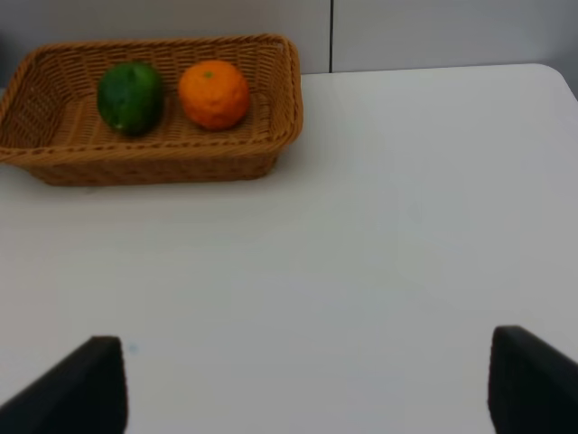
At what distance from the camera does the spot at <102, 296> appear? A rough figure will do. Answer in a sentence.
Along the camera's viewing axis, the spot at <102, 296> is 46 cm out.
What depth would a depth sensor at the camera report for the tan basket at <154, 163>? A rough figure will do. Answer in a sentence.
The distance from the camera to the tan basket at <154, 163> is 51 cm.
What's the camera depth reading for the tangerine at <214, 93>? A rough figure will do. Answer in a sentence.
The tangerine at <214, 93> lies at roughly 55 cm from the camera.
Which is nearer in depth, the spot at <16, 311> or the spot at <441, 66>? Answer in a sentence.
Of the spot at <16, 311> and the spot at <441, 66>, nearest the camera position is the spot at <16, 311>.
